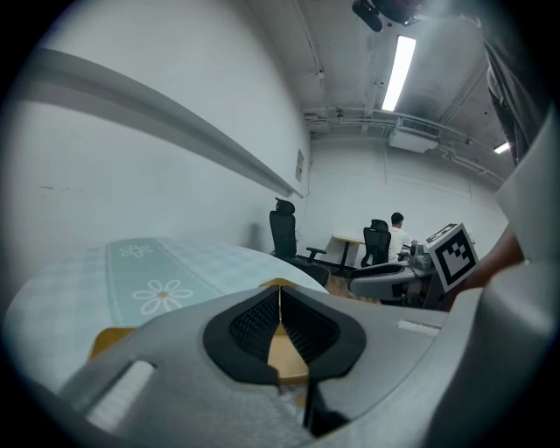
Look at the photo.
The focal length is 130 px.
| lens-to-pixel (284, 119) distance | 1.6 meters. |
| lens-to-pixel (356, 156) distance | 2.7 meters. |
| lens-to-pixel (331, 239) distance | 2.8 meters. |
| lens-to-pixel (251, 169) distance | 1.4 meters. |
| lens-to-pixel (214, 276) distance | 0.4 meters. |
